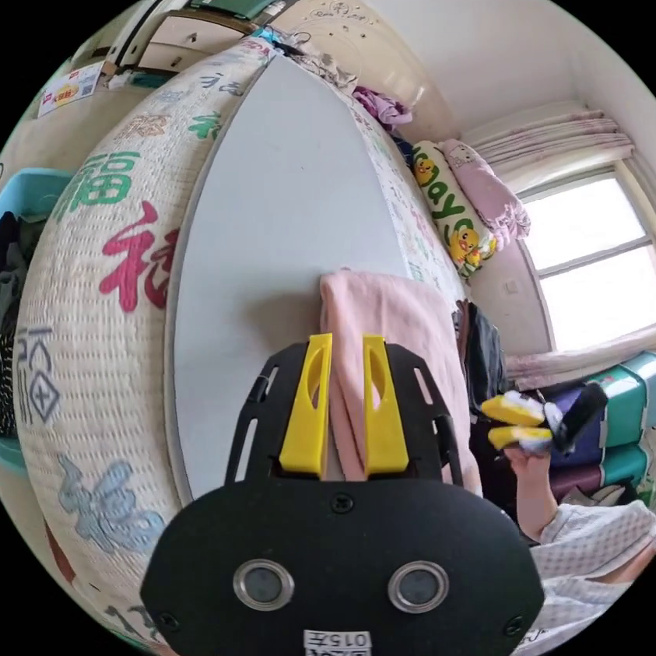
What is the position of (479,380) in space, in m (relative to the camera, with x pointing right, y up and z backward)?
(0.420, -0.145, -0.504)

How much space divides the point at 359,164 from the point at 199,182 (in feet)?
1.373

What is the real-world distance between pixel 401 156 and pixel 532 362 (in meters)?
1.404

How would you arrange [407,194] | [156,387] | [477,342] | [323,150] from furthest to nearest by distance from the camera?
1. [407,194]
2. [477,342]
3. [323,150]
4. [156,387]

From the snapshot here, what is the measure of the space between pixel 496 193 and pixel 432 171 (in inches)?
15.19

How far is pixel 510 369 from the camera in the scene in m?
0.948

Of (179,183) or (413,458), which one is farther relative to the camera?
(179,183)

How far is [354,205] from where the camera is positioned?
33.5cm

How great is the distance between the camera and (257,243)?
0.598 feet

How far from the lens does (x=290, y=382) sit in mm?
90

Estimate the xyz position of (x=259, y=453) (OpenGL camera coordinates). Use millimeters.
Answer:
(-23, -41, -63)

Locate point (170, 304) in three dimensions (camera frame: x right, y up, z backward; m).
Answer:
(-0.107, 0.016, -0.127)

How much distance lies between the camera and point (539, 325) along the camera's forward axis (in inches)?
36.32

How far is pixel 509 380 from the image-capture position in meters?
0.950

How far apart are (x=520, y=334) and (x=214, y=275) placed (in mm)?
1517

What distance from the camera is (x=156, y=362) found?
0.375ft

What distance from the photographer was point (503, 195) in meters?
0.676

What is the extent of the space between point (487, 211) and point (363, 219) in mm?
879

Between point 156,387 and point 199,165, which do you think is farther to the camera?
point 199,165

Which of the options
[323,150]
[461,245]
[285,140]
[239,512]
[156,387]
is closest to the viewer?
[239,512]

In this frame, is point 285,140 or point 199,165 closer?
point 199,165

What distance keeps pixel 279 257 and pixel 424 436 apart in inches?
7.23

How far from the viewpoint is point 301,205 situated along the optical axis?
23.8 cm
